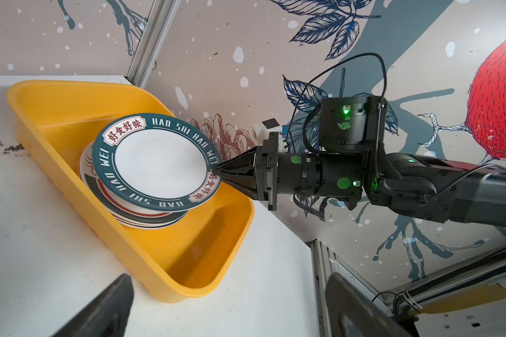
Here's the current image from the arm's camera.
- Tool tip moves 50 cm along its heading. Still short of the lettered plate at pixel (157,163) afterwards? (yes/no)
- no
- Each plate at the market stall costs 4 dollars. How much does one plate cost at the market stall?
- One plate costs 4 dollars.
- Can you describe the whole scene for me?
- A yellow bin holding a stack of round plates with decorated rims sits on a white surface. A black robot arm with green dots on it reaches in from the right, its gripper at the edge of the top plate. Behind it is a pale wall painted with blue leaves, branching shapes and a large red form.
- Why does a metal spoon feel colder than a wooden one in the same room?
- Metal conducts heat away from your hand faster than wood does, so it feels colder.
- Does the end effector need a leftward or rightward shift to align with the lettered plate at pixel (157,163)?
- left
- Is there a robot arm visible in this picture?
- Yes, there is.
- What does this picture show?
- A black robot arm reaches with its gripper to the edge of a patterned plate at a yellow bin on a white table.
